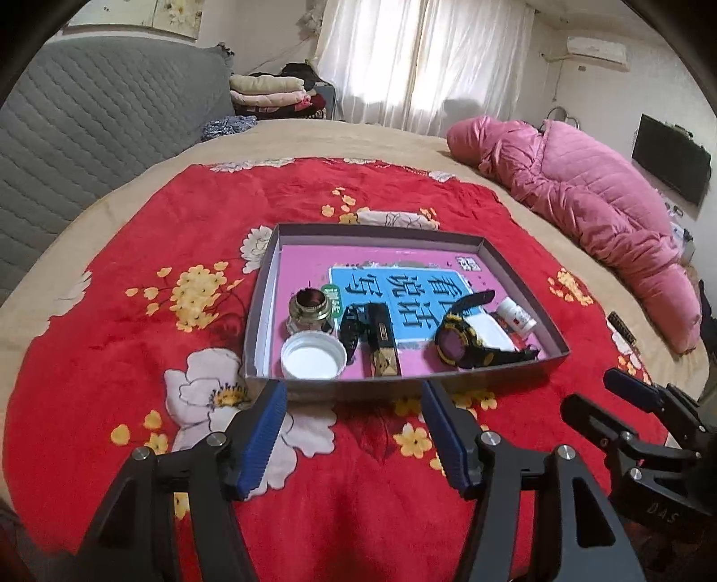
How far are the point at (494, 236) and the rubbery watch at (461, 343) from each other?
34.5 centimeters

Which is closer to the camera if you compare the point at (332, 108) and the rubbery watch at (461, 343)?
the rubbery watch at (461, 343)

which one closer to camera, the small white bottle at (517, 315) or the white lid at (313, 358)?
the white lid

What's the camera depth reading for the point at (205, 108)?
91.7 centimeters

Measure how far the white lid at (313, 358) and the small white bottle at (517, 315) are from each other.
21.3 centimeters

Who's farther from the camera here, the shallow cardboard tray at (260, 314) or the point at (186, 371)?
the shallow cardboard tray at (260, 314)

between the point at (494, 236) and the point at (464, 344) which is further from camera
the point at (494, 236)

